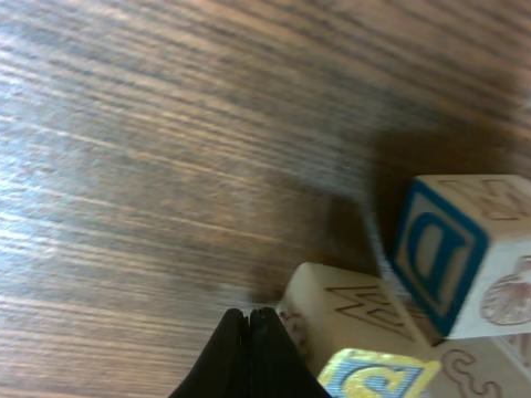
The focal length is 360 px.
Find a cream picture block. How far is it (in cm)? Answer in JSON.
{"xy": [501, 248], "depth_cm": 6.9}
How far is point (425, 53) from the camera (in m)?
0.080
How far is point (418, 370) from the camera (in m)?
0.082
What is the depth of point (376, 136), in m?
0.088
